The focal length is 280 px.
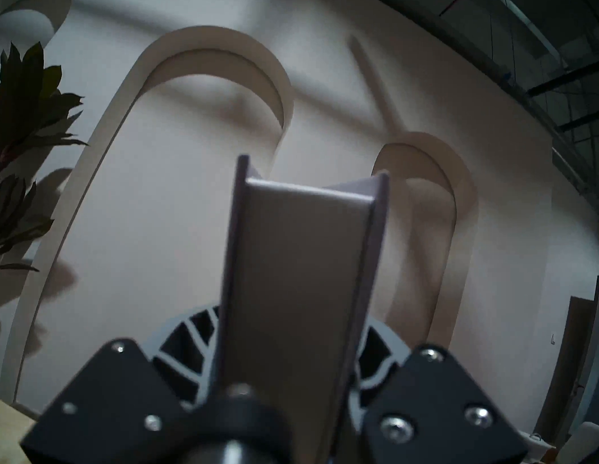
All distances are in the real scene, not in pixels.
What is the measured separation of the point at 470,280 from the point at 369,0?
1852 mm

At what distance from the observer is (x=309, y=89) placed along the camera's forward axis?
4.508 feet

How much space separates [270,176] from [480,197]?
1336 millimetres

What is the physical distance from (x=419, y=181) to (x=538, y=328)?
1.435 metres

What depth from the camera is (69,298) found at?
3.668 ft

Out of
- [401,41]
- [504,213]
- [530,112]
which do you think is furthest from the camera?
[530,112]

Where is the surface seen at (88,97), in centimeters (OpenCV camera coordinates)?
(-93.5, -60.0, 102.7)

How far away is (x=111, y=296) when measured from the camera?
118.3 centimetres

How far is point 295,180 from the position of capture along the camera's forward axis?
131.2 cm

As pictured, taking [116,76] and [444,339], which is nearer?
[116,76]

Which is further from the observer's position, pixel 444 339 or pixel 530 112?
pixel 530 112

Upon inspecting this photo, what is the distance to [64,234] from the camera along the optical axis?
111.8 centimetres

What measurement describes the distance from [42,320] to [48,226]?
564 millimetres

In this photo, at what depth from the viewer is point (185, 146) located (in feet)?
4.406

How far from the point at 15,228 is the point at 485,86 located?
2.876 metres

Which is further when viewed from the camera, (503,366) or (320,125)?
(503,366)

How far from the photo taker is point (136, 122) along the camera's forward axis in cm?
127.1

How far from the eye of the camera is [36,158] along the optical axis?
0.941m

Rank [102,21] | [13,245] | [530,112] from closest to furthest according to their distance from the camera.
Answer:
[13,245]
[102,21]
[530,112]

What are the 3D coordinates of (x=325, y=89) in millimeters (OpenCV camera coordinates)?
(146, -749, 1406)

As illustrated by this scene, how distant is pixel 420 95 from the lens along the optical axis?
1.613 meters

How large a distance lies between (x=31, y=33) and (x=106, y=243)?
4.538ft

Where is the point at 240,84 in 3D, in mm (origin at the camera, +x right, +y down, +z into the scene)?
(-325, -825, 1459)
